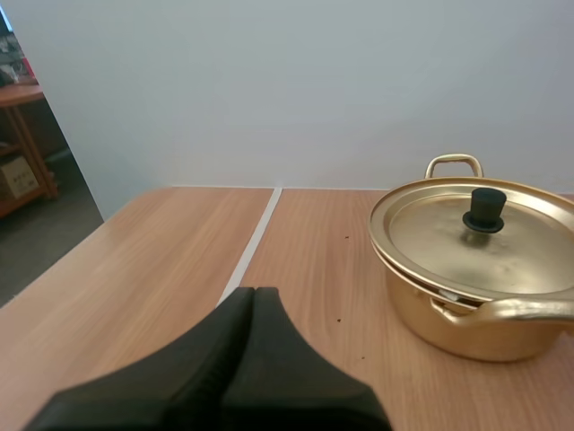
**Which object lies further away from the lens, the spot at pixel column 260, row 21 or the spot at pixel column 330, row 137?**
The spot at pixel column 330, row 137

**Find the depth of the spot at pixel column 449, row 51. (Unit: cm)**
Approximately 38.1cm

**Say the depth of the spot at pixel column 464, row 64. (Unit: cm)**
Approximately 38.5cm

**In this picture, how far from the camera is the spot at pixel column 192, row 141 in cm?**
Approximately 50.3cm

